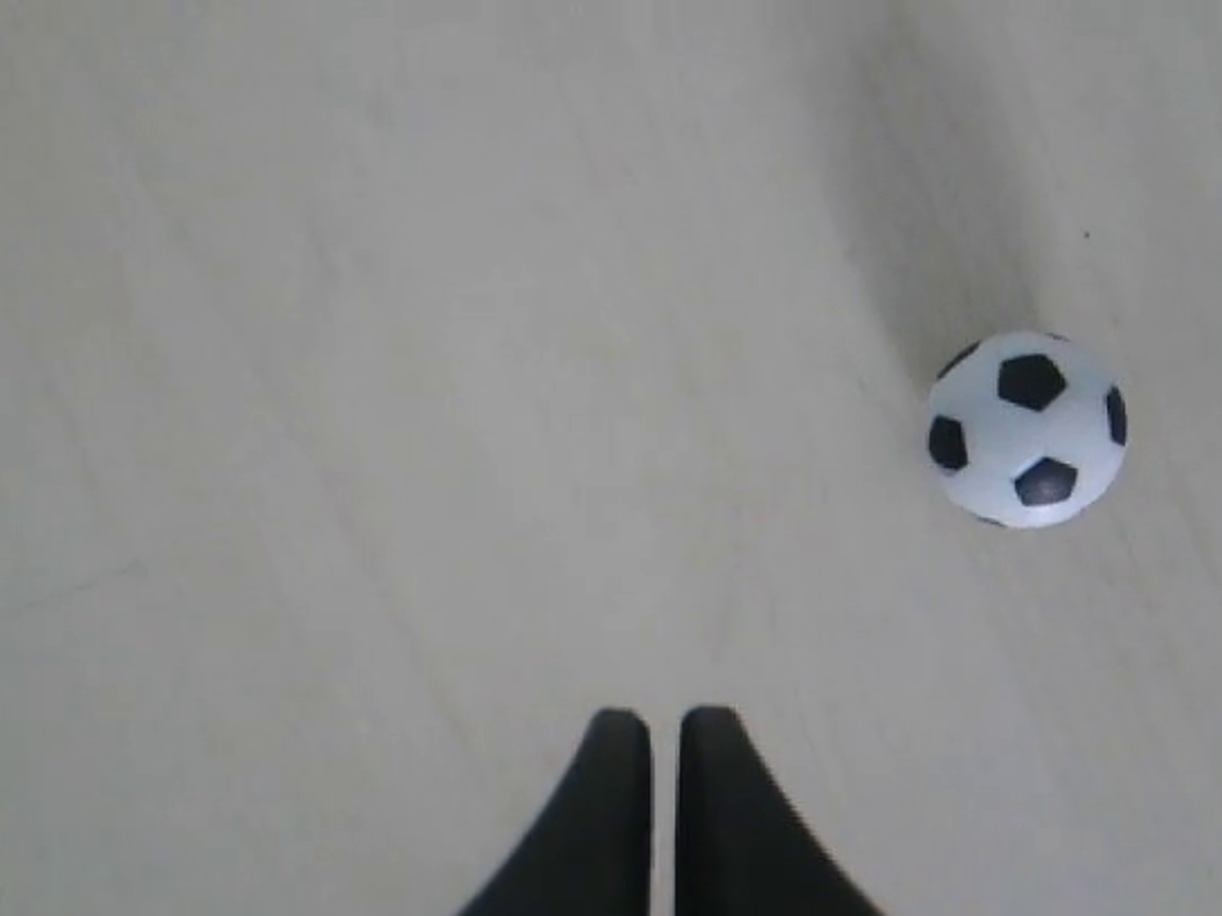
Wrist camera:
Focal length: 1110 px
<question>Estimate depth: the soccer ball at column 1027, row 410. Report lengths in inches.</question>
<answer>It's roughly 7.3 in from the lens.</answer>
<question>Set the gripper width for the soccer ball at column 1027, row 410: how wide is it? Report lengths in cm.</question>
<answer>About 3.2 cm, judging by the image.</answer>
